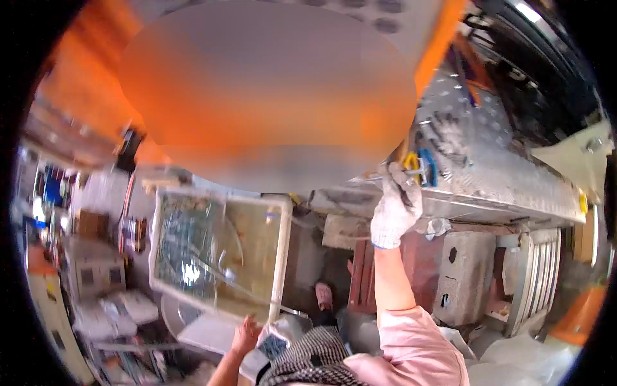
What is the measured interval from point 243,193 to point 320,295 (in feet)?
2.548

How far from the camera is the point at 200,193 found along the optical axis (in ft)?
3.665

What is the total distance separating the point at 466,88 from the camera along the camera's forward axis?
50.6cm

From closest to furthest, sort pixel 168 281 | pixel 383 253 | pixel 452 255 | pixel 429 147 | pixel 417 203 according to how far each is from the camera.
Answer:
pixel 417 203
pixel 383 253
pixel 429 147
pixel 452 255
pixel 168 281

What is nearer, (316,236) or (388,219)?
(388,219)

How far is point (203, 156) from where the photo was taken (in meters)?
1.074

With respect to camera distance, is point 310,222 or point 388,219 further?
point 310,222

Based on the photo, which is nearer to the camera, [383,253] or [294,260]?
[383,253]

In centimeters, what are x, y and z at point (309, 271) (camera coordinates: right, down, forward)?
(-5.5, 46.9, 124.2)

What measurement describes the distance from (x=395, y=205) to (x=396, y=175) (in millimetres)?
46

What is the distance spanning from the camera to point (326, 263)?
1.242 m

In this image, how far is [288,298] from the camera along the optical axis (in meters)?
1.258

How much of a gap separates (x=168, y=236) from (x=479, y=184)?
68.91 inches

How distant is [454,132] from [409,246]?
1.583 feet

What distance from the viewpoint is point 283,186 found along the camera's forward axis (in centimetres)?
104.7

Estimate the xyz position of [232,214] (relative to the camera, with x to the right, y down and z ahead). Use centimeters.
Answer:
(-51.2, 8.8, 111.3)

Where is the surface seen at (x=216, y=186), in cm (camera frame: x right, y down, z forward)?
(-62.4, -7.9, 109.7)

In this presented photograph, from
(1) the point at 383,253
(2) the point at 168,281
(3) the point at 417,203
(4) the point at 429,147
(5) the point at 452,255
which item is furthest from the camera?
(2) the point at 168,281

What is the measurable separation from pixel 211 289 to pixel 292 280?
1.815 feet

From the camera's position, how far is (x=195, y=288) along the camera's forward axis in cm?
104.1

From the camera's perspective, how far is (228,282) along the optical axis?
1049 mm

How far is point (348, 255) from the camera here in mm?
1241

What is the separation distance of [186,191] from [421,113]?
1370 mm
